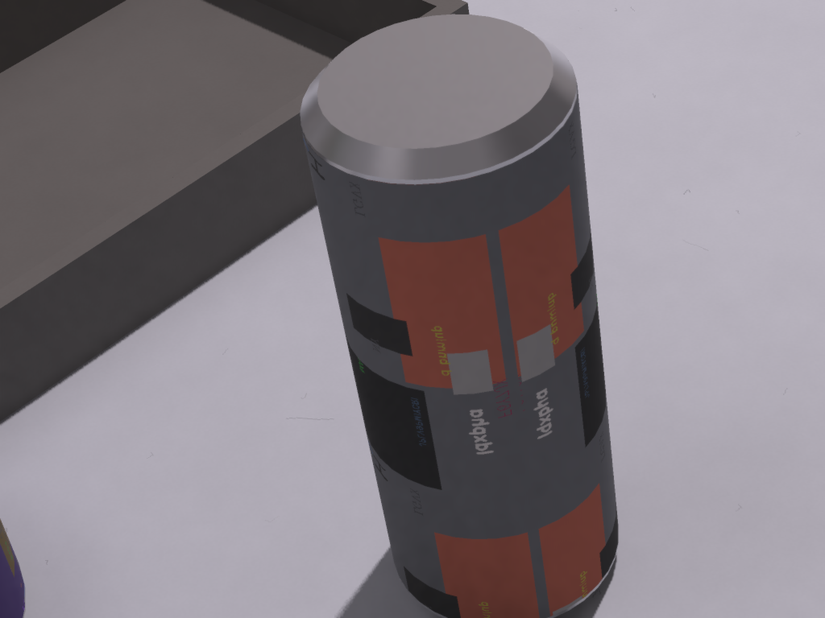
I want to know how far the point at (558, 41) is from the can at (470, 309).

26.5 centimetres

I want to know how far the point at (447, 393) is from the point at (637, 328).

13.4 centimetres

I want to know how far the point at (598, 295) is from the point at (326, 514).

10.2 centimetres

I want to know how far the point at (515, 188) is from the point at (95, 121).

28.8 centimetres

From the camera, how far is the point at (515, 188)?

33.3 centimetres

